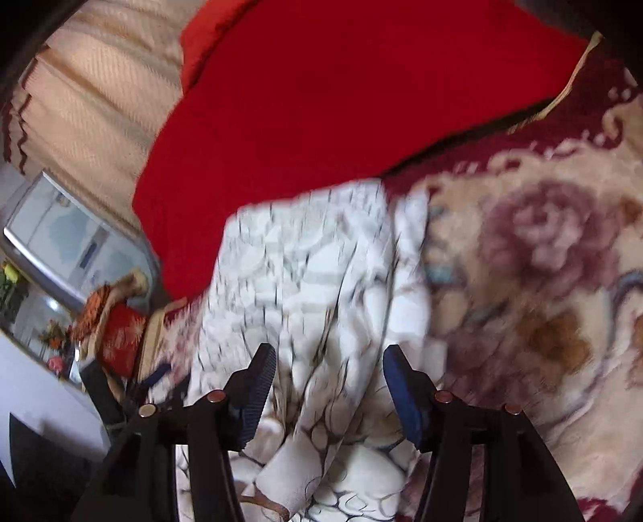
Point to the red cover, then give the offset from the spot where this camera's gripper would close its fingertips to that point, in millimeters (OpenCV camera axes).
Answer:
(342, 100), offset (26, -333, 192)

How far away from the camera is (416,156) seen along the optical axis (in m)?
0.314

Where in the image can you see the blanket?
(543, 261)

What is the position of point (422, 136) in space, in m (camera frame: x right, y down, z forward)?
(0.139, -0.210, 0.289)

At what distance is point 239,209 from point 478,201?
18.96 inches

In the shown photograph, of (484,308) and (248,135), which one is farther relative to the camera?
(248,135)

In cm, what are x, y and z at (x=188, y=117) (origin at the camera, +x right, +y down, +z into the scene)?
(-37.4, -45.2, 48.2)

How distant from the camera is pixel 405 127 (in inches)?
11.62

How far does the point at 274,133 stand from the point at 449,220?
0.371 m

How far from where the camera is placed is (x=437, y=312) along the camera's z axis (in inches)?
7.18

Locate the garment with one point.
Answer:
(314,261)

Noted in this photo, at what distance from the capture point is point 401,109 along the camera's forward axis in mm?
285

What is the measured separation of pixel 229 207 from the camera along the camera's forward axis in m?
0.536

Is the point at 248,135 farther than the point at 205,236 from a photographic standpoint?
No

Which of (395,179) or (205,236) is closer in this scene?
(395,179)

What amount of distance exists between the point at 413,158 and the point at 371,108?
0.104 metres

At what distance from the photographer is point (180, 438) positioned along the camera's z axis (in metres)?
0.062

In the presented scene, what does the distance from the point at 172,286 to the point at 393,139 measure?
2.974 ft

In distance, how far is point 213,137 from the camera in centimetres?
47.8

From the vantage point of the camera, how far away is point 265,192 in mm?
471
